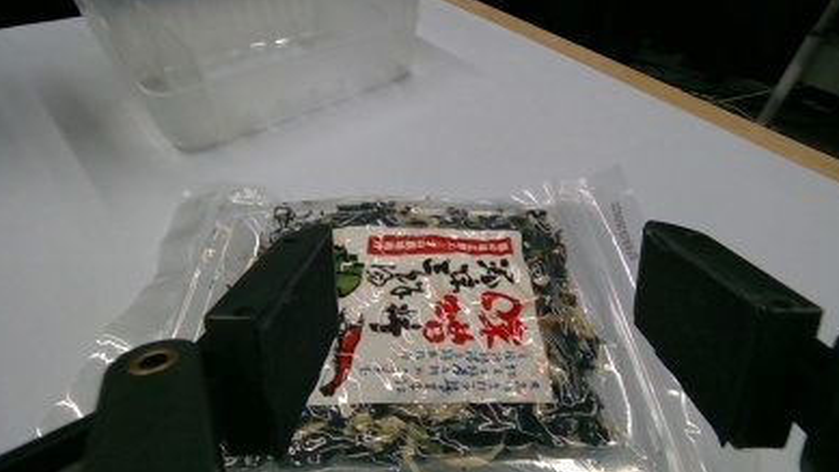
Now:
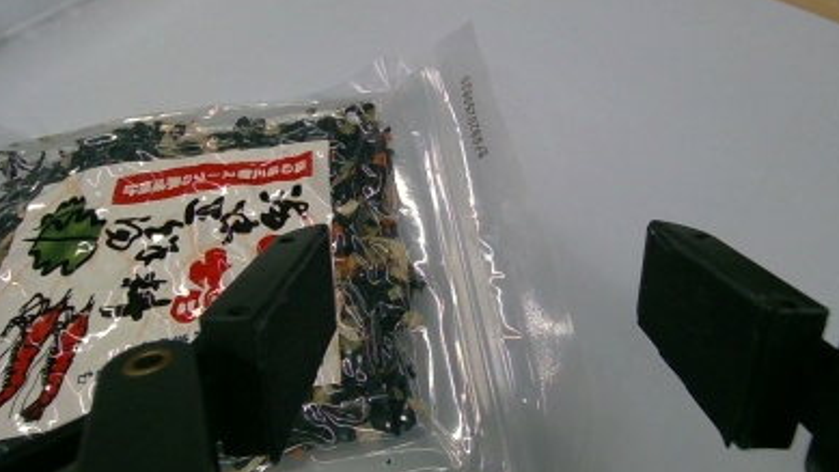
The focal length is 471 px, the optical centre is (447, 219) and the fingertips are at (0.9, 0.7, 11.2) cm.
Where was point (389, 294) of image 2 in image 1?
[579, 345]
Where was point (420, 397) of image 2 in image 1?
[613, 421]
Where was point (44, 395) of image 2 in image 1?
[336, 379]
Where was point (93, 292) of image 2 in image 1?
[362, 311]
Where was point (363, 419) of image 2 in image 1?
[572, 431]
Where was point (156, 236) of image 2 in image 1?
[404, 279]
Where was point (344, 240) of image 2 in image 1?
[542, 303]
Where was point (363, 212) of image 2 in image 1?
[553, 285]
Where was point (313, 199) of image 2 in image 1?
[516, 270]
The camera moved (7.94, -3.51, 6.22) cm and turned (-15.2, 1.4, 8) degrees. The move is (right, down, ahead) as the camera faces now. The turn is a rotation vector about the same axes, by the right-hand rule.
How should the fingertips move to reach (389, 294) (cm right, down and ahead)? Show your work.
Match in image 1: (579, 345)
Lens distortion: small
With the camera's turn undone = (579, 345) rotated by (15.2, -1.4, -8) degrees = (570, 199)
Shift in x = 570 - 389 = 181 px
Pixels from centre = 570 - 447 = 123 px
Depth = (focal length · move right - pixels from centre · move ahead) / shift = (471 · 7.94 - 123 · 6.22) / 181 = (3739.74 - 765.06) / 181 = 2974.68 / 181 = 16.4 cm
Right of the camera = (x - centre x) · depth / focal length = (389 - 447) · 16.4 / 471 = -2.0 cm
Down from the camera = (y - centre y) · depth / focal length = (294 - 219) · 16.4 / 471 = 2.6 cm
Offset = (right, down, depth) - fingertips = (-2.0, 2.6, 16.4) - (0.9, 0.7, 11.2) = (-2.9, 1.9, 5.2) cm
Is that point where the fingertips would close? no
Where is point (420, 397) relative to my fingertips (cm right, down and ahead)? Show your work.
Match in image 1: (613, 421)
Lens distortion: small
With the camera's turn undone = (613, 421) rotated by (15.2, -1.4, -8) degrees = (606, 263)
Shift in x = 606 - 420 = 186 px
Pixels from centre = 606 - 447 = 159 px
Depth = (focal length · move right - pixels from centre · move ahead) / shift = (471 · 7.94 - 159 · 6.22) / 186 = (3739.74 - 988.98) / 186 = 2750.76 / 186 = 14.8 cm
Right of the camera = (x - centre x) · depth / focal length = (420 - 447) · 14.8 / 471 = -0.8 cm
Down from the camera = (y - centre y) · depth / focal length = (397 - 219) · 14.8 / 471 = 5.6 cm
Offset = (right, down, depth) - fingertips = (-0.8, 5.6, 14.8) - (0.9, 0.7, 11.2) = (-1.7, 4.9, 3.6) cm
Is that point where the fingertips would close? no
